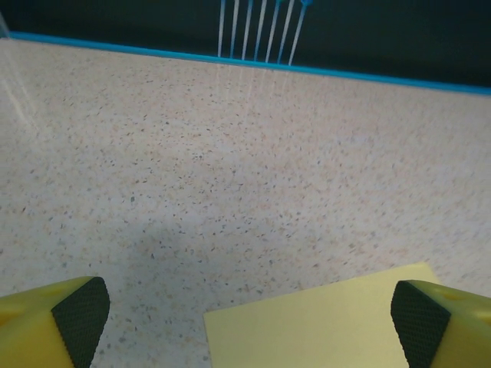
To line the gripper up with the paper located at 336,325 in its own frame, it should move 6.1 cm right and 11.1 cm down.
